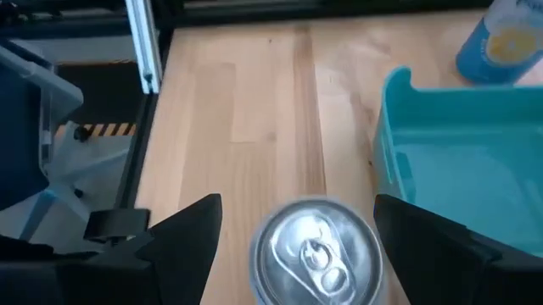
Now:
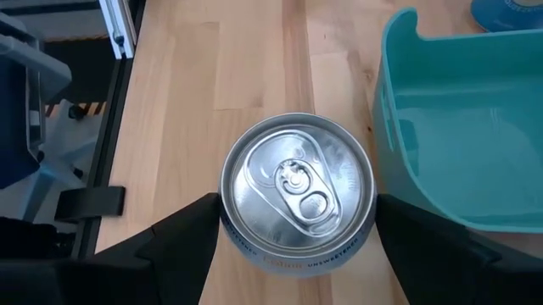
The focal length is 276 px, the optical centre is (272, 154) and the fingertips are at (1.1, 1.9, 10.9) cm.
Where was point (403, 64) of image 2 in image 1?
[400, 109]
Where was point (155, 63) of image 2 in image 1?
[179, 98]
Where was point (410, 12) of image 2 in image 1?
[404, 69]
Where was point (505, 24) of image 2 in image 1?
[483, 76]
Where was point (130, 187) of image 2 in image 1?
[154, 210]
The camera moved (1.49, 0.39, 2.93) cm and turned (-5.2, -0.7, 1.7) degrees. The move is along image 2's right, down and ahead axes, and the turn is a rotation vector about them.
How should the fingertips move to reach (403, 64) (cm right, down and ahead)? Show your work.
Match in image 1: (400, 109)
Lens distortion: small
With the camera's turn undone = (400, 109) rotated by (5.2, 0.7, -1.7) degrees = (405, 79)
Shift in y = 79 - 64 = 15 px
Pixels from centre = 79 - 154 = -75 px
Depth = (focal length * move down - pixels from centre * move ahead) / shift = (276 * 0.39 - (-75) * 2.93) / 15 = (107.64 - (-219.75)) / 15 = 327.39 / 15 = 21.8 cm
Right of the camera = (x - centre x) * depth / focal length = (403 - 272) * 21.8 / 276 = 10.3 cm
Down from the camera = (y - centre y) * depth / focal length = (64 - 154) * 21.8 / 276 = -7.1 cm
From the fingertips = (right, down, depth) - fingertips = (10.3, -7.1, 21.8) - (1.1, 1.9, 10.9) = (9.2, -9.0, 10.9) cm
Between the fingers? no
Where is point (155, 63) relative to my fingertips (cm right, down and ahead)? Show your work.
Match in image 1: (179, 98)
Lens distortion: small
With the camera's turn undone = (179, 98) rotated by (5.2, 0.7, -1.7) degrees = (179, 74)
Shift in x = 179 - 155 = 24 px
Pixels from centre = 179 - 272 = -93 px
Depth = (focal length * move right - pixels from centre * move ahead) / shift = (276 * 1.49 - (-93) * 2.93) / 24 = (411.24 - (-272.49)) / 24 = 683.73 / 24 = 28.5 cm
Right of the camera = (x - centre x) * depth / focal length = (155 - 272) * 28.5 / 276 = -12.1 cm
Down from the camera = (y - centre y) * depth / focal length = (63 - 154) * 28.5 / 276 = -9.4 cm
From the fingertips = (right, down, depth) - fingertips = (-12.1, -9.4, 28.5) - (1.1, 1.9, 10.9) = (-13.2, -11.3, 17.6) cm
Between the fingers? no
